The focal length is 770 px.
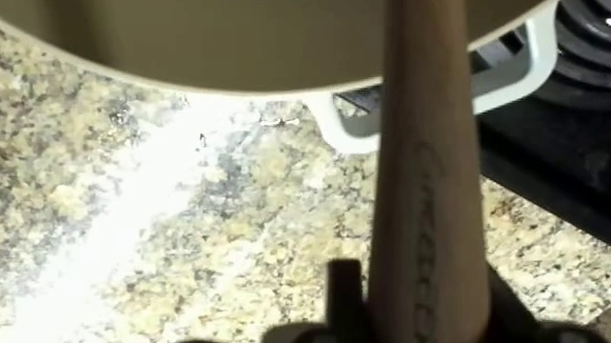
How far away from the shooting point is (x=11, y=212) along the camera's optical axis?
0.48 metres

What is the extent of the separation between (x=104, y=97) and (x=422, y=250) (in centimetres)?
32.9

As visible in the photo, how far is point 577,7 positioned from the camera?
1.197 ft

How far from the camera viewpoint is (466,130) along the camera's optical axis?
5.96 inches

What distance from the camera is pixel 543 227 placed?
559 mm

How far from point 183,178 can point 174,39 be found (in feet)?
0.74

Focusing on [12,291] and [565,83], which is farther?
[12,291]

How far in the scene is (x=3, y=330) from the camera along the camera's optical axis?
21.66 inches

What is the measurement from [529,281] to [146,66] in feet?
1.41

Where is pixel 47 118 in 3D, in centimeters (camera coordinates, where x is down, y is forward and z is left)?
(-3.0, 43.9, 14.7)

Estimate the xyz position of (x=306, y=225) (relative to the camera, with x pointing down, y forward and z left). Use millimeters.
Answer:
(37, 523, 0)

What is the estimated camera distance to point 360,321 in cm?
13.5

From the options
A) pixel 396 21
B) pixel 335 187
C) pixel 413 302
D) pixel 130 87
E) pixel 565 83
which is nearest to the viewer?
pixel 413 302

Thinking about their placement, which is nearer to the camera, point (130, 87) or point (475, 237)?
point (475, 237)

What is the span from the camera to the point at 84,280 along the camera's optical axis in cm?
52.8

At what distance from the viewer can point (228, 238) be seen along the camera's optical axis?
52.0 centimetres

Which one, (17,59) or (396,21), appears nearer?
(396,21)

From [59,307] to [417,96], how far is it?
451 millimetres

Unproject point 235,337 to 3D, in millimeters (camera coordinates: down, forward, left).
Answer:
(129, 591, 55)

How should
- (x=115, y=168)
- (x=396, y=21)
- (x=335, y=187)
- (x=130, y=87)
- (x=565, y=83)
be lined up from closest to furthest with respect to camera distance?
1. (x=396, y=21)
2. (x=565, y=83)
3. (x=130, y=87)
4. (x=115, y=168)
5. (x=335, y=187)

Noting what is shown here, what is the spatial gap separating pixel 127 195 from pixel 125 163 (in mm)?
26

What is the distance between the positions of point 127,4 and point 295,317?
0.36 meters

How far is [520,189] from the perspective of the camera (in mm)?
440
